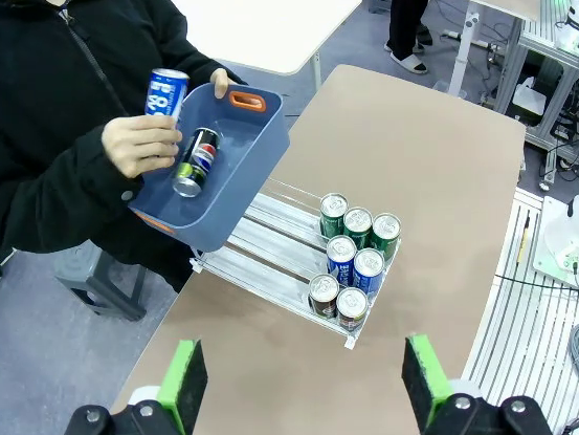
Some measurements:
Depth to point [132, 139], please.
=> 18.2 in
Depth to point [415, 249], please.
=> 30.2 in
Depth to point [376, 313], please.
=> 28.0 in
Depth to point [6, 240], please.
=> 19.5 in
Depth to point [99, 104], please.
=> 23.0 in
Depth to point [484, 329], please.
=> 31.0 in
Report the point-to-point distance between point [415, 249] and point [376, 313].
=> 6.5 in
